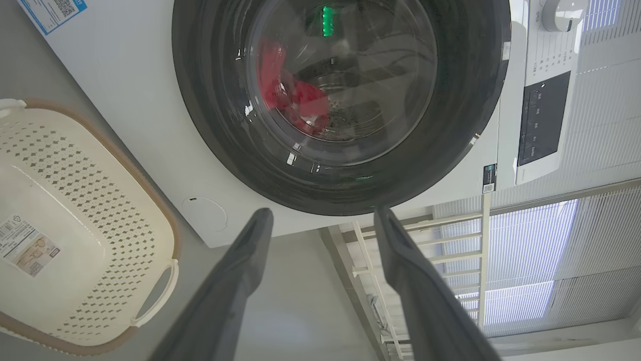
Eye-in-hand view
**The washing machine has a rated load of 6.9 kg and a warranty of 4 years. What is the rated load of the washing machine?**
6.9 kg

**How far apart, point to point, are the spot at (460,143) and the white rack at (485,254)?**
1.391 metres

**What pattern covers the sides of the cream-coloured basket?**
Rows of small holes

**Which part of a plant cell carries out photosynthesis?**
The chloroplast

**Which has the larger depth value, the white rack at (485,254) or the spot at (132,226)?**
the white rack at (485,254)

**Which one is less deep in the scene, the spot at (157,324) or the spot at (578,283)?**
the spot at (157,324)

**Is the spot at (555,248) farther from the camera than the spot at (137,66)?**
yes

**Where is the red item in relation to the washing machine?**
Inside its drum

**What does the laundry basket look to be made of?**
Plastic

